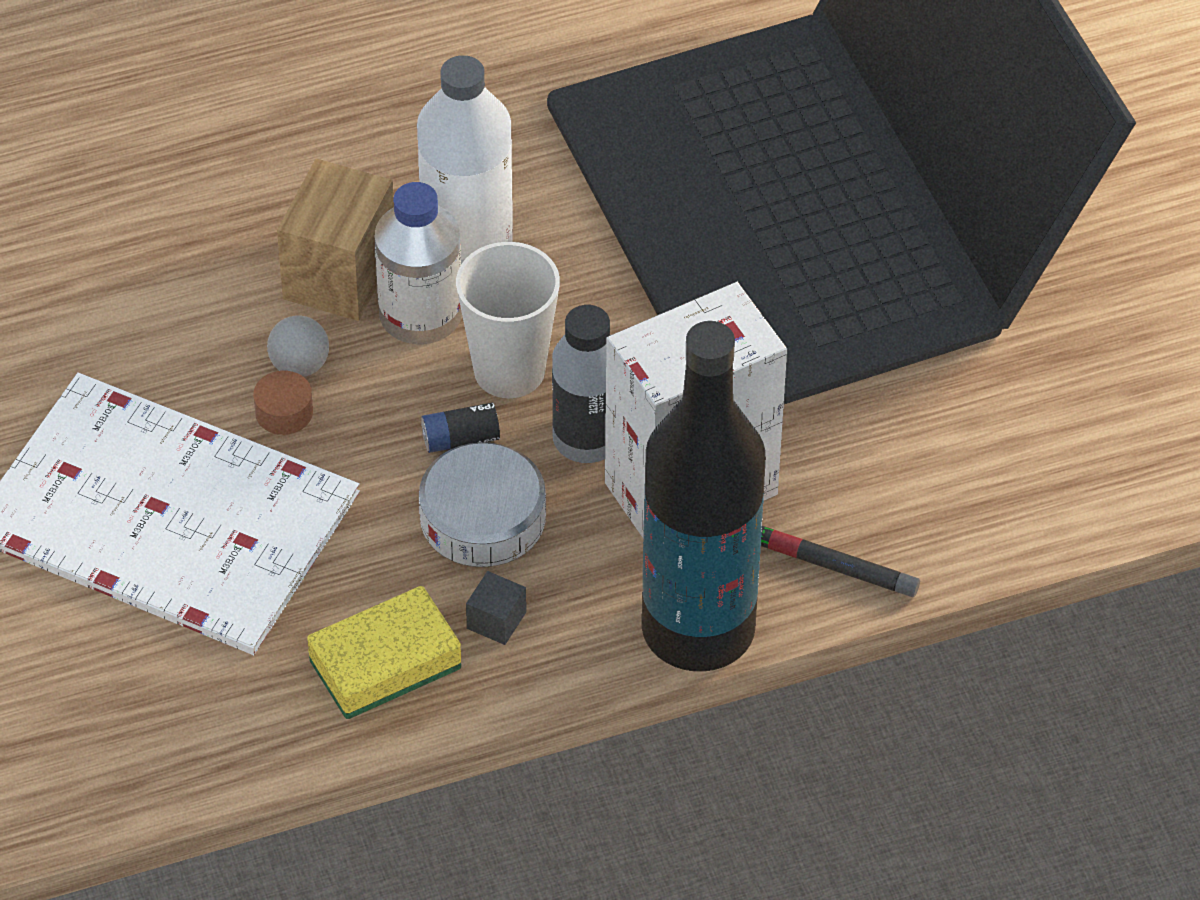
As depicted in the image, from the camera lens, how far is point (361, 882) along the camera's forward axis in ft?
11.757

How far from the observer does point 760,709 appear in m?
3.693

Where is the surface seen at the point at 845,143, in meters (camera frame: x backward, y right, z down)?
(-3.064, 0.177, -0.221)

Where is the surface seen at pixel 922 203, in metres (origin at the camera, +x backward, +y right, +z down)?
(-3.030, 0.230, -0.176)

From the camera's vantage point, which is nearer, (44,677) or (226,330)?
(44,677)

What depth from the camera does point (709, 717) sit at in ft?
12.099

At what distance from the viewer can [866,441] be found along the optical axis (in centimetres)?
291.4

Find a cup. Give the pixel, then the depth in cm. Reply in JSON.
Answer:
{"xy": [508, 315], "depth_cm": 294.1}

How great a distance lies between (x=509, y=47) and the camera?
3136mm

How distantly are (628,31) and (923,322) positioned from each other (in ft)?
1.159

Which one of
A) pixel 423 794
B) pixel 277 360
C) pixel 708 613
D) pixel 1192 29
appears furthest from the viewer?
pixel 423 794

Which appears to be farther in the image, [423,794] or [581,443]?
[423,794]

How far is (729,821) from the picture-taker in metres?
3.623

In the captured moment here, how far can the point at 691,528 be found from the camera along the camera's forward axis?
8.766 feet

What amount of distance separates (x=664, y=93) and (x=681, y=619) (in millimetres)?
502

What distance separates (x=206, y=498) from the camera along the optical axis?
112.97 inches

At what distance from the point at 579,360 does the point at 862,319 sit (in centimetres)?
24.3

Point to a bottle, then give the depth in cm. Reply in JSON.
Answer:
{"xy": [581, 385], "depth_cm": 283.4}

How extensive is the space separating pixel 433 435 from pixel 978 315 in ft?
1.298
